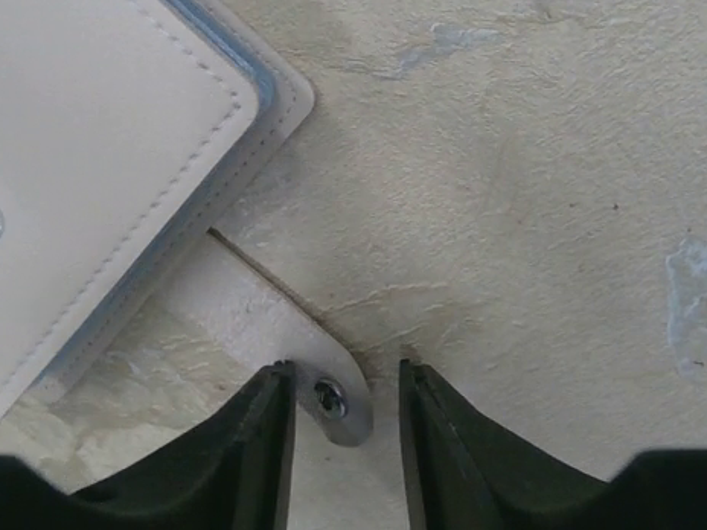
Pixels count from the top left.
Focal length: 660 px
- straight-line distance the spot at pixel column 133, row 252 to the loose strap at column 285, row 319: 0.045 meters.
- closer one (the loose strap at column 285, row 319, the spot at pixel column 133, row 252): The spot at pixel column 133, row 252.
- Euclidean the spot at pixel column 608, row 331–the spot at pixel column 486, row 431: 0.062 meters.
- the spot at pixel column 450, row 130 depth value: 0.134 meters.
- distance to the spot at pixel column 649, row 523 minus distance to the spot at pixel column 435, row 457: -0.060 meters.
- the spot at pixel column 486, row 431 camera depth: 0.099 meters.
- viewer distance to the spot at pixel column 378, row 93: 0.132 meters.
